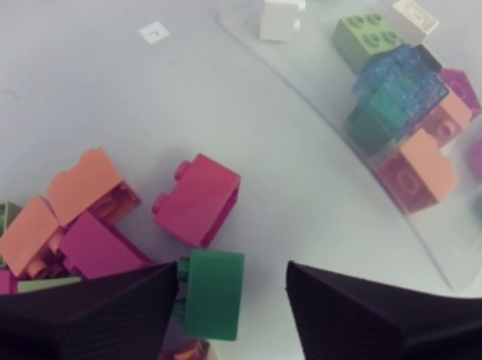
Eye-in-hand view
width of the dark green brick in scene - 0.7 inches.
